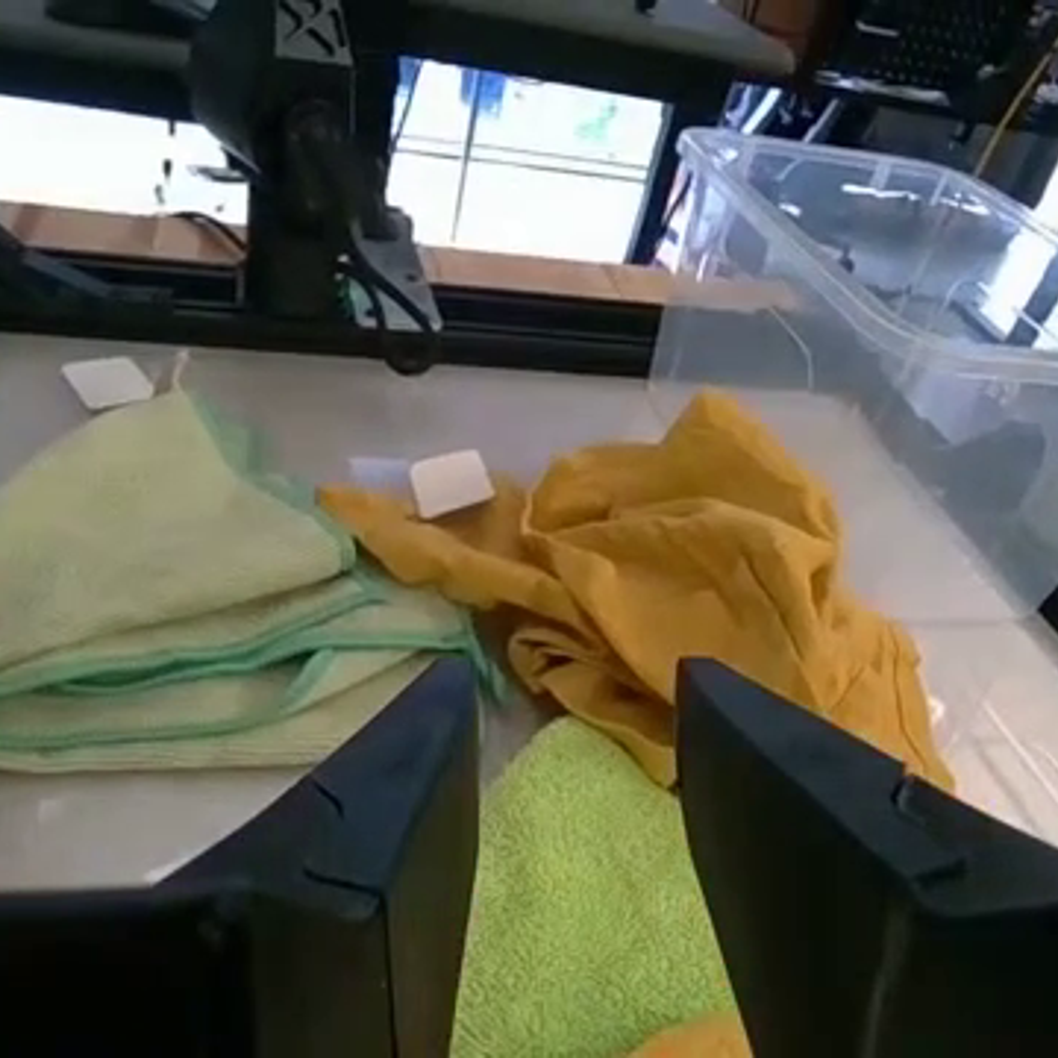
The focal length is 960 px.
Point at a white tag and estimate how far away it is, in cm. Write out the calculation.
Pixel: (110, 383)
Edge pixels: (74, 388), (146, 377)
Apparent size = sqrt((146 - 74)^2 + (388 - 377)^2) = 73 px
Physical size ≈ 3.5 cm
Depth = focal length * physical size / apparent size = 960 * 3.5 / 73 = 46.0 cm
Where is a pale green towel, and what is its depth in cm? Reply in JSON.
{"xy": [592, 971], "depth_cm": 26.5}
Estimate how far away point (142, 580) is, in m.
0.323
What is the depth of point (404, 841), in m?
0.064
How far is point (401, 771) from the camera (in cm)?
7.5
